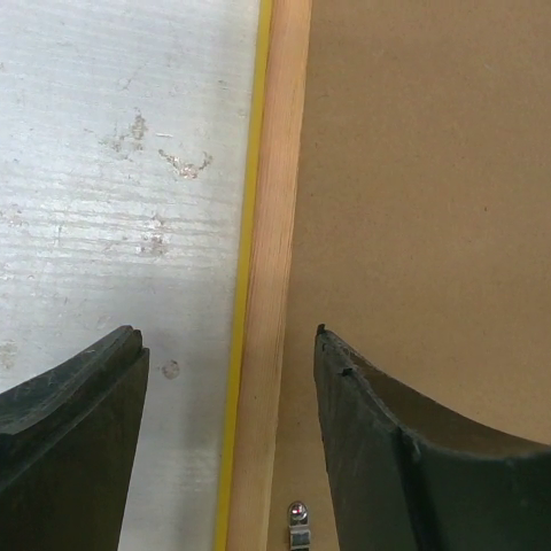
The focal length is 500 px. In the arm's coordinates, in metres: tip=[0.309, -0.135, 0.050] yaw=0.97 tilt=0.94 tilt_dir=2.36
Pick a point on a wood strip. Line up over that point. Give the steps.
Wood strip: pixel (262, 287)
Where the gripper would land: (207, 330)
Gap right in the picture ≈ 0.017 m
Gap up in the picture ≈ 0.016 m
Picture right, in the arm's axes = (cos(yaw), sin(yaw)) = (cos(0.97), sin(0.97)) = (0.565, 0.825)
Picture up, in the arm's axes = (-sin(yaw), cos(yaw)) = (-0.825, 0.565)
Move = gap right · picture right + gap up · picture up = 0.017 · (0.565, 0.825) + 0.016 · (-0.825, 0.565) = (-0.004, 0.023) m
Target = tip + move = (0.309, -0.135) + (-0.004, 0.023) = (0.305, -0.112) m
Distance to move = √((-0.004)² + 0.023²) = 0.023 m
Lined up before moving (within 0.02 m)? 0.023 ≥ 0.02, so no
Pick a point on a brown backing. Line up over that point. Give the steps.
Brown backing: pixel (515, 215)
Where the gripper would land: (207, 330)
Gap right in the picture ≈ 0.127 m
Gap up in the picture ≈ 0.047 m
Picture right, in the arm's axes = (cos(yaw), sin(yaw)) = (cos(0.97), sin(0.97)) = (0.565, 0.825)
Picture up, in the arm's axes = (-sin(yaw), cos(yaw)) = (-0.825, 0.565)
Move = gap right · picture right + gap up · picture up = 0.127 · (0.565, 0.825) + 0.047 · (-0.825, 0.565) = (0.033, 0.131) m
Target = tip + move = (0.309, -0.135) + (0.033, 0.131) = (0.342, -0.004) m
Distance to move = √(0.033² + 0.131²) = 0.135 m
Lined up before moving (within 0.02 m)? 0.135 ≥ 0.02, so no
